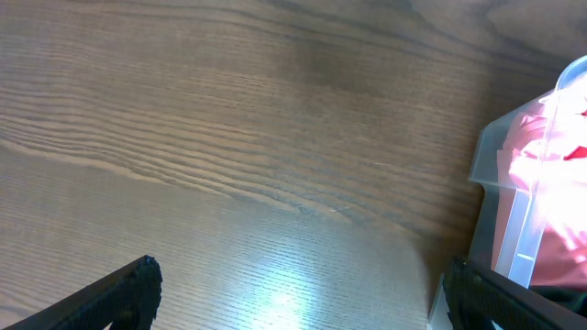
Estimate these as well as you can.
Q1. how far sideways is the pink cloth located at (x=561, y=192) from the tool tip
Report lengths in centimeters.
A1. right 19.7 cm

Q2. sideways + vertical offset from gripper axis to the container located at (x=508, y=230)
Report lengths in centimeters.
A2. right 14.5 cm, down 5.5 cm

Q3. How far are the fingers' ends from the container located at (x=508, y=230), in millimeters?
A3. 178 mm

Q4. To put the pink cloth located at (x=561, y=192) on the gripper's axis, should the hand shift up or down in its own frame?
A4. down

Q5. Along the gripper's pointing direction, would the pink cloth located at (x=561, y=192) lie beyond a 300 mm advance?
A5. no

